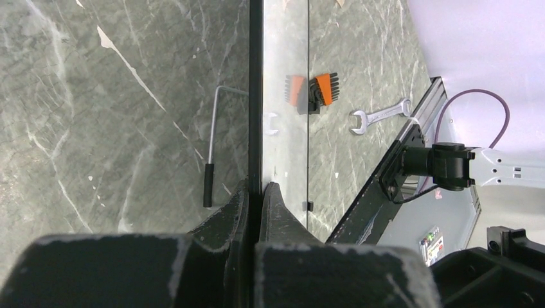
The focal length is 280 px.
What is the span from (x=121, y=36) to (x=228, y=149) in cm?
16.9

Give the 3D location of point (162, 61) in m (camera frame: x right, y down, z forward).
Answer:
(-0.121, -0.104, 0.306)

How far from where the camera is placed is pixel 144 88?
11.65 inches

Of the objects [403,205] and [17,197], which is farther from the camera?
[403,205]

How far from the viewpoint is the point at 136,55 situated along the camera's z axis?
0.950 feet

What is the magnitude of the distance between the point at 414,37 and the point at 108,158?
690mm

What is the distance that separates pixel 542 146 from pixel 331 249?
37.08 inches

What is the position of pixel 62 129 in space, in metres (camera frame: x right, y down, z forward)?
(-0.194, -0.024, 0.253)

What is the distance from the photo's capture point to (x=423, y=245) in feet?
2.291

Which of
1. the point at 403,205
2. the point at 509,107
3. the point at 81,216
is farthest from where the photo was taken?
the point at 509,107

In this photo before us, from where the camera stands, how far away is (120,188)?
0.935ft

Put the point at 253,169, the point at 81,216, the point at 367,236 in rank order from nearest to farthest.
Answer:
the point at 253,169
the point at 81,216
the point at 367,236

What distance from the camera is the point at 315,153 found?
0.459 m

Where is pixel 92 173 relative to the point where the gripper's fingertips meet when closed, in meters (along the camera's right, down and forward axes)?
(-0.169, 0.000, 0.120)

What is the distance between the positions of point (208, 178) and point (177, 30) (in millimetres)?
176

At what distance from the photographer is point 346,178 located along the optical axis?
513mm

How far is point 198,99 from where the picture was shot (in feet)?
1.092

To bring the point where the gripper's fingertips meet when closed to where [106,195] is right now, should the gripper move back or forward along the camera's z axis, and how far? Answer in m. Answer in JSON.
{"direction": "forward", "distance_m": 0.128}

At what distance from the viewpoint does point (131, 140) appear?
0.290 meters

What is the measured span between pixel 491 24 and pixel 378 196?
44.9 cm

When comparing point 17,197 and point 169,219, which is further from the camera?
point 169,219

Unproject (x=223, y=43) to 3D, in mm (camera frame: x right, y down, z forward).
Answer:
(-61, -142, 351)

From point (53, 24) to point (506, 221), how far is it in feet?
4.741

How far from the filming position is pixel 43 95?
0.803 feet

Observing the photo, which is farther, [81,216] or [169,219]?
[169,219]

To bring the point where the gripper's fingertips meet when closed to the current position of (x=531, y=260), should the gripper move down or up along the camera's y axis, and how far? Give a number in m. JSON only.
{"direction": "down", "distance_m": 0.041}

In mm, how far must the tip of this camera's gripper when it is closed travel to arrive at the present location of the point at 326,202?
352
